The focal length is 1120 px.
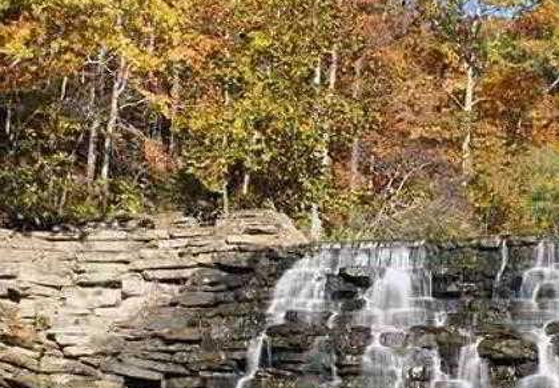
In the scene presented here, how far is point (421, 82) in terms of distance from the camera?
3609cm

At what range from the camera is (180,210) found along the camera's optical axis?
30141 mm

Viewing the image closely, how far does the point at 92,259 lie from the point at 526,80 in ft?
66.5

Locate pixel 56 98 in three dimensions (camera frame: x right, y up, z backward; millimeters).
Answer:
(-5922, 2547, -30120)

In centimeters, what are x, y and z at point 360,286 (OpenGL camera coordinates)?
(172, -197, -2382)

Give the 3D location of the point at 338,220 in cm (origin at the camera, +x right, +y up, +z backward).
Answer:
(168, -75, -3157)

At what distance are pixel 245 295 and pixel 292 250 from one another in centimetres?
157

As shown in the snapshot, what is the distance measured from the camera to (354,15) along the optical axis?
3311cm

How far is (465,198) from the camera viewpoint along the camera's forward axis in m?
33.7

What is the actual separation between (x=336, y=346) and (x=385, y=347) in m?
1.00

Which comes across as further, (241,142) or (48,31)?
(241,142)

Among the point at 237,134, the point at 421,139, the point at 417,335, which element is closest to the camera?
the point at 417,335

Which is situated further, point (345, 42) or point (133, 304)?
point (345, 42)

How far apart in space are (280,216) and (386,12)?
1463 centimetres

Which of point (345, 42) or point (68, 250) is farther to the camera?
point (345, 42)

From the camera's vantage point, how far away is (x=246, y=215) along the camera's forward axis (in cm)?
2623

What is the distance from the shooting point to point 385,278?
23.8 metres

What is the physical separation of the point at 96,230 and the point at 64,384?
4630 millimetres

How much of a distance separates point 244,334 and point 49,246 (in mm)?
5278

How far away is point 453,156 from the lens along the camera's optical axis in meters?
35.7

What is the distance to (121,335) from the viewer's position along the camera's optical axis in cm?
2364

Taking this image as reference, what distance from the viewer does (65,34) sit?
2392 centimetres

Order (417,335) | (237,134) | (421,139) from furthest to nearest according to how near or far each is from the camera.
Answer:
(421,139) → (237,134) → (417,335)
